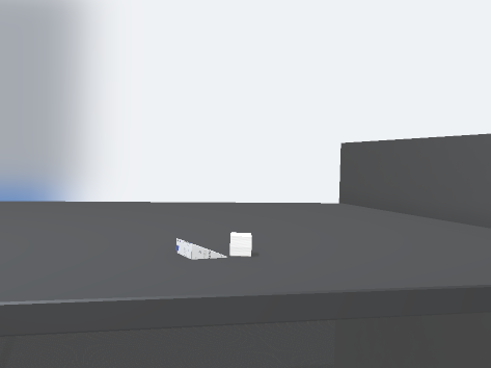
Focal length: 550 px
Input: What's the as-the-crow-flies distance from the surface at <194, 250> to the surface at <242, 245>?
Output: roughly 2.7 inches
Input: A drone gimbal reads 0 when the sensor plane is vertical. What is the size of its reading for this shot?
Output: roughly 2°
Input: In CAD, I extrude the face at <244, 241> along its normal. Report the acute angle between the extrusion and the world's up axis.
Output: roughly 89°
